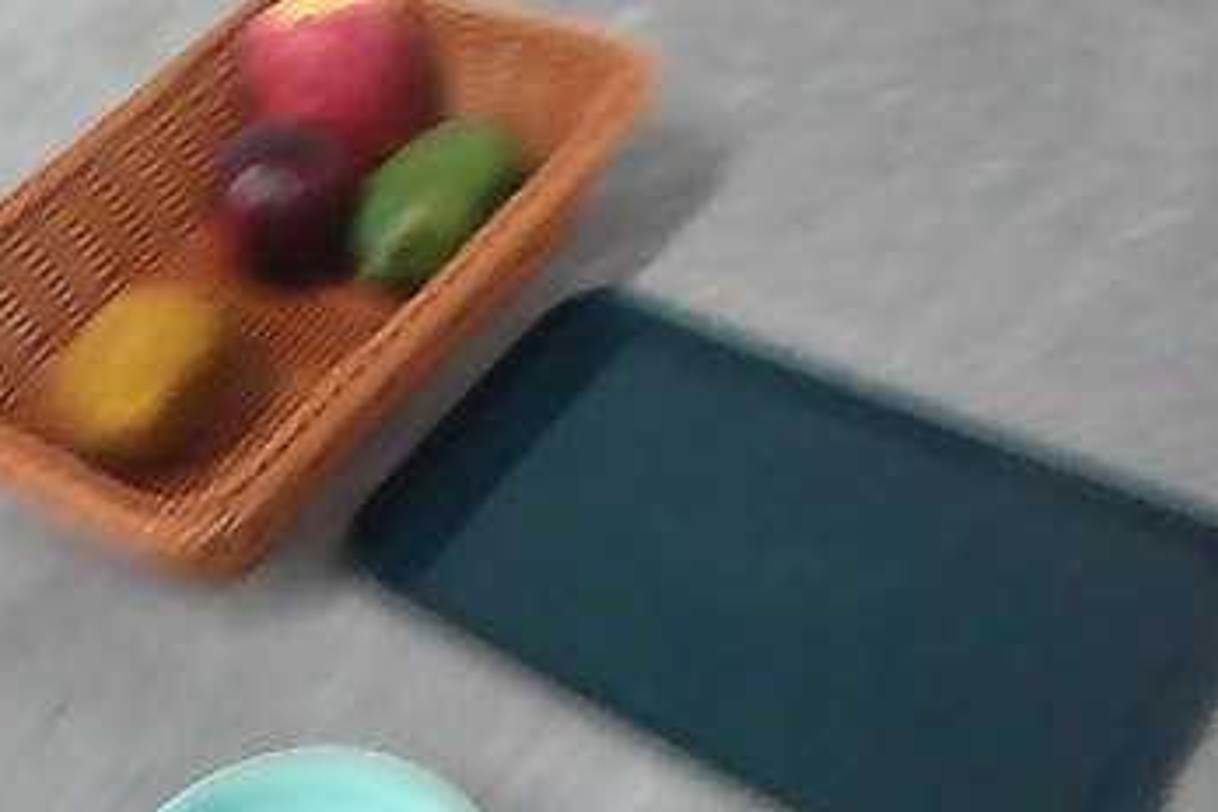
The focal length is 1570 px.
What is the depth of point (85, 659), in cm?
54.2
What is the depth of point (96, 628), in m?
0.55
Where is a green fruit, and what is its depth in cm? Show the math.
Pixel: (449, 176)
Endpoints: (361, 268), (498, 123)
Size in pixels = sqrt((498 - 361)^2 + (268 - 123)^2) = 199 px
Physical size: about 7.6 cm
Depth = focal length * physical size / size in pixels = 1570 * 7.6 / 199 = 60.0 cm
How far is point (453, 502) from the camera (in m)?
0.56
